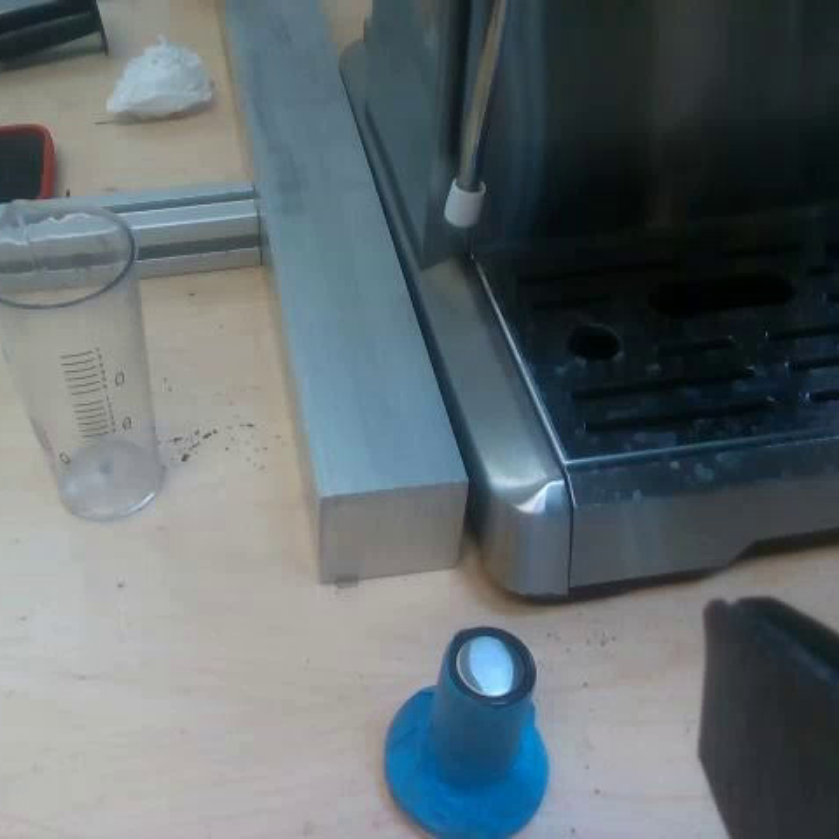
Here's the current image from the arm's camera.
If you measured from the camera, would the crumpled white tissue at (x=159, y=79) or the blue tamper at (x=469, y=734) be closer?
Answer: the blue tamper
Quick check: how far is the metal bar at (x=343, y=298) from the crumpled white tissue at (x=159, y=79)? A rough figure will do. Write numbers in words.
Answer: nine inches
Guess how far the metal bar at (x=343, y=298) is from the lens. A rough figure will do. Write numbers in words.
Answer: sixteen inches
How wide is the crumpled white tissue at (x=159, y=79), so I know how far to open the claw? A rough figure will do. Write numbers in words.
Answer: two inches
